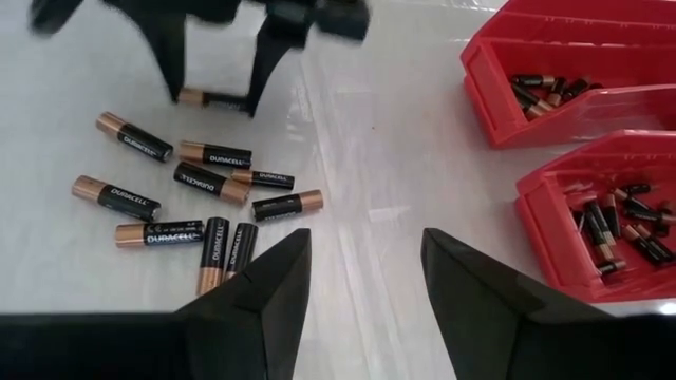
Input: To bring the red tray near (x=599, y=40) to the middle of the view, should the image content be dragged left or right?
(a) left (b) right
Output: a
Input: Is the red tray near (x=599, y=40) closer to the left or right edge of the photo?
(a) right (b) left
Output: a
